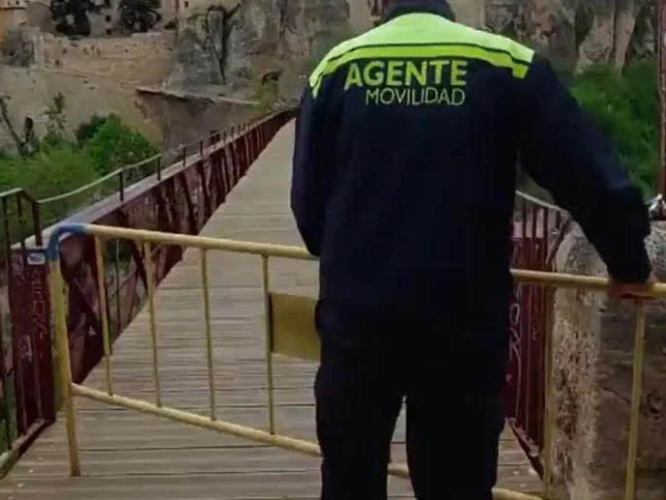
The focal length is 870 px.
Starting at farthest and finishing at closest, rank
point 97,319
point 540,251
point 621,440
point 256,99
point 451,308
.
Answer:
point 256,99 > point 97,319 > point 540,251 > point 621,440 > point 451,308

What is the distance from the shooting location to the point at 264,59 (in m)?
52.1

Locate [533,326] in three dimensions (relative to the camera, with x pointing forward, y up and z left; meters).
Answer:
(3.93, -0.35, -0.91)

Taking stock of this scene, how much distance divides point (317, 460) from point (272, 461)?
0.63 ft

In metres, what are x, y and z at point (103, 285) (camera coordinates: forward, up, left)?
(3.71, -0.15, 0.95)

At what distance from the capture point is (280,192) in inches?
496

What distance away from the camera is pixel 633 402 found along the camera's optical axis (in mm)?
2496

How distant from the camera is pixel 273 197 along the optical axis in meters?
12.1

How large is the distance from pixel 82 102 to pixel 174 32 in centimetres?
865

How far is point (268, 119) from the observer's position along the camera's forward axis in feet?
81.1

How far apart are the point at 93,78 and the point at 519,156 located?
5170 centimetres

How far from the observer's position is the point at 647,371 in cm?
257

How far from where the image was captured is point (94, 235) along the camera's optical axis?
3.51m

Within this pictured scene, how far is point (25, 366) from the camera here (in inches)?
158

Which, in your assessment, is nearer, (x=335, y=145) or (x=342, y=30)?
(x=335, y=145)

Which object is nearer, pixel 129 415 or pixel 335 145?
pixel 335 145

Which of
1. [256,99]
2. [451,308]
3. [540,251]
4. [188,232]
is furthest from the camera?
[256,99]

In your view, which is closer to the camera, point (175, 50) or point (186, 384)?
point (186, 384)

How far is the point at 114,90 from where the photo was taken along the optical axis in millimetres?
50647

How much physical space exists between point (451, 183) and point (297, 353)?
3.75ft

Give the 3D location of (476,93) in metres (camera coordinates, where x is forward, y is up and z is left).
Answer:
(1.88, 0.34, -0.31)

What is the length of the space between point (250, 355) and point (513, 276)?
3022 mm

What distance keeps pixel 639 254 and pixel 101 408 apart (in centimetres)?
305
